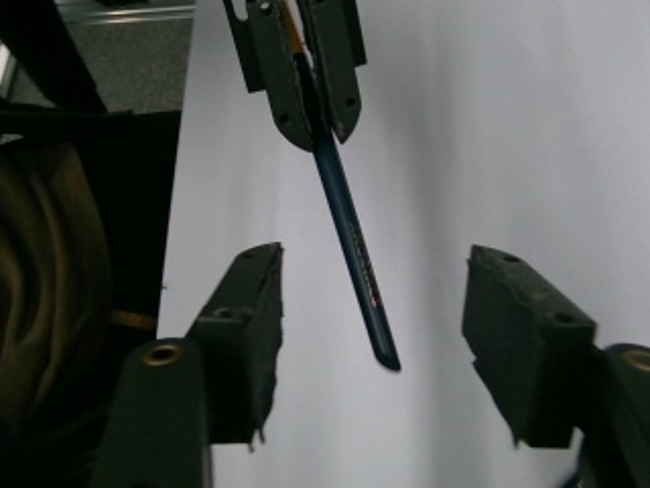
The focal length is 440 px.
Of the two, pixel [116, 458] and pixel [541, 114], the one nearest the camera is pixel [116, 458].
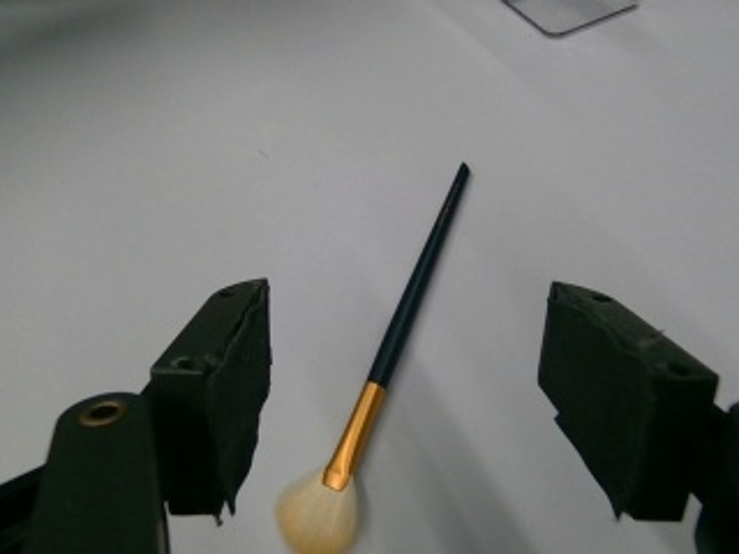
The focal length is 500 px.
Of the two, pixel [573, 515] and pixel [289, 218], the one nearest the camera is pixel [573, 515].
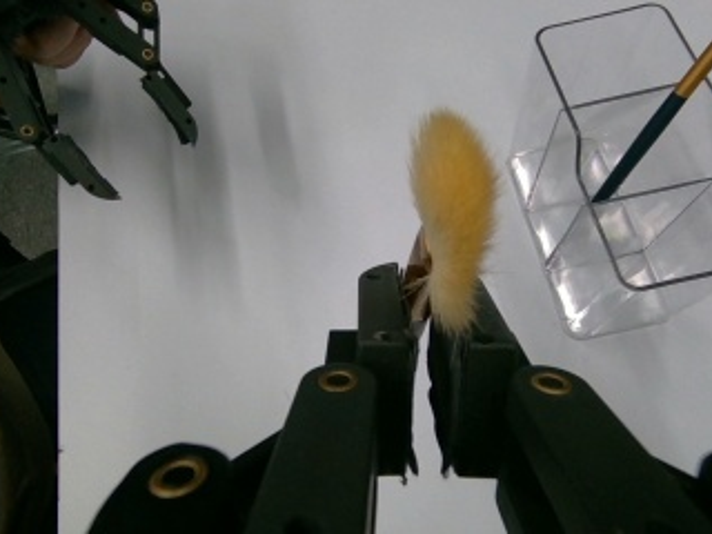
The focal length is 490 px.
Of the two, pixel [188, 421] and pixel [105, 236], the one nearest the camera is pixel [188, 421].
